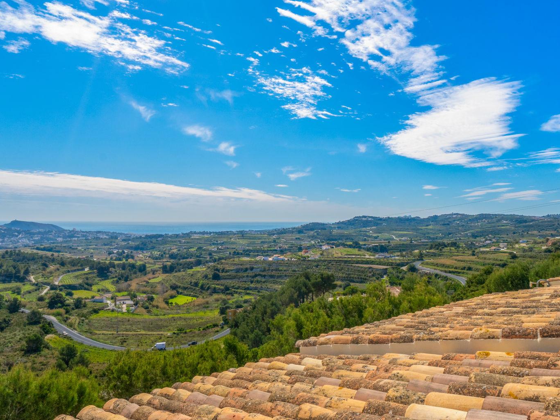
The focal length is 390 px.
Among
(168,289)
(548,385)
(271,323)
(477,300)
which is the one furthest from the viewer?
(168,289)

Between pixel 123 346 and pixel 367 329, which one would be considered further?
pixel 123 346

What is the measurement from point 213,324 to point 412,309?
4072 cm

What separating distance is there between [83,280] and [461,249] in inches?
2955

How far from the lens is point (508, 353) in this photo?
3.99 metres

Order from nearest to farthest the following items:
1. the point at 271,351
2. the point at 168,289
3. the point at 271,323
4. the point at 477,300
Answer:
1. the point at 477,300
2. the point at 271,351
3. the point at 271,323
4. the point at 168,289

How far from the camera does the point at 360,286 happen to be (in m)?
55.3

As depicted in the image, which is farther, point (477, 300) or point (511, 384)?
point (477, 300)

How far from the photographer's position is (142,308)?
66.4 metres

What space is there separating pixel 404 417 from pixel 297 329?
15798 millimetres

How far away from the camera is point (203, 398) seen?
4.52 meters

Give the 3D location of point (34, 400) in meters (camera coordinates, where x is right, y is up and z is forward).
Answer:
(-5.58, -4.40, 9.72)

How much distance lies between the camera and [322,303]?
67.4 ft

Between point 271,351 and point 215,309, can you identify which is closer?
point 271,351

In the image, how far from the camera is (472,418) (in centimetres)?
233

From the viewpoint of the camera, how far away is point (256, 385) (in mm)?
4561

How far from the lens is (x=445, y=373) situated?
347 cm

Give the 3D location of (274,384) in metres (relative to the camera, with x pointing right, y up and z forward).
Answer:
(-0.04, -1.92, 4.35)

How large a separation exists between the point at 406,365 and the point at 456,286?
28928 millimetres

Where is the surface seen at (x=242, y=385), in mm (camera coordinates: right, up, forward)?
(-421, -2113, 4813)

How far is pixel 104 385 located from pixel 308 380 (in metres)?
13.5

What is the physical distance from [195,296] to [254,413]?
70.5 metres

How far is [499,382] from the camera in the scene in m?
2.92
